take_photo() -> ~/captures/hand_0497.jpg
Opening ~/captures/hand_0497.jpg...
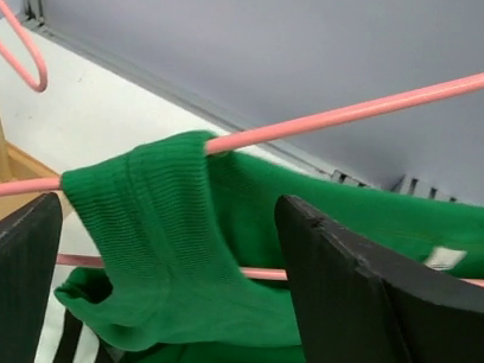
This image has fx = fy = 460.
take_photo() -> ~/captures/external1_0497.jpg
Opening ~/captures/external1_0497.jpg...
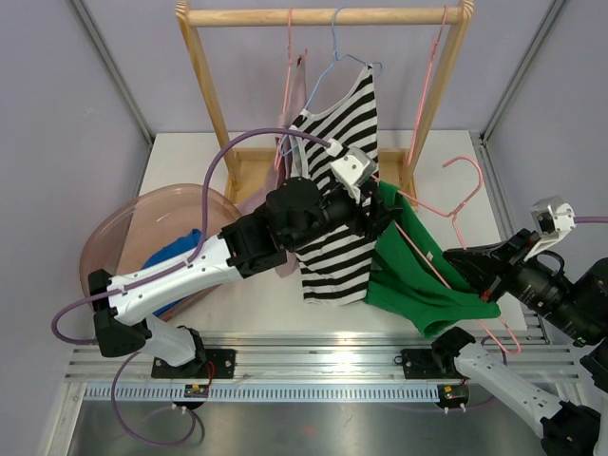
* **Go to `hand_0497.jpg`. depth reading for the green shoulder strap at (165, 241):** 0.167 meters
